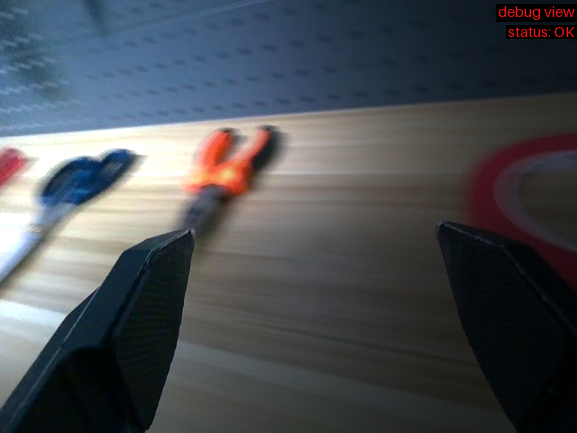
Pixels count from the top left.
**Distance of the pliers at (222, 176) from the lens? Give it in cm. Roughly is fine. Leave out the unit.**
27

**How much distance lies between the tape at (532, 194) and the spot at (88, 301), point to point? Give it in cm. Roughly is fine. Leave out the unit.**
22

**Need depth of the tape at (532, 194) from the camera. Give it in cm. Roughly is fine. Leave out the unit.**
19

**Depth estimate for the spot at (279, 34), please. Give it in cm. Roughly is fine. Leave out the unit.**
30

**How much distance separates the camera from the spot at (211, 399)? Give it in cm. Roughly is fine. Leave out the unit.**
15

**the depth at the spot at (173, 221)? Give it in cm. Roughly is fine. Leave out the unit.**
26

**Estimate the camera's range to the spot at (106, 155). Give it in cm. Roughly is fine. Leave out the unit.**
36

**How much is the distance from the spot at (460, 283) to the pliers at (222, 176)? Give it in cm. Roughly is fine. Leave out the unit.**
21

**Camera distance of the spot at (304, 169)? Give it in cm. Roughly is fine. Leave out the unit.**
27

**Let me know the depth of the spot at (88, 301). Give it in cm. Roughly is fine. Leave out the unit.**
7

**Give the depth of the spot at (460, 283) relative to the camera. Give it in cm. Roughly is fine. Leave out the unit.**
9

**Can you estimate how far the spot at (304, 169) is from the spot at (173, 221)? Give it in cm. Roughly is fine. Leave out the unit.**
10

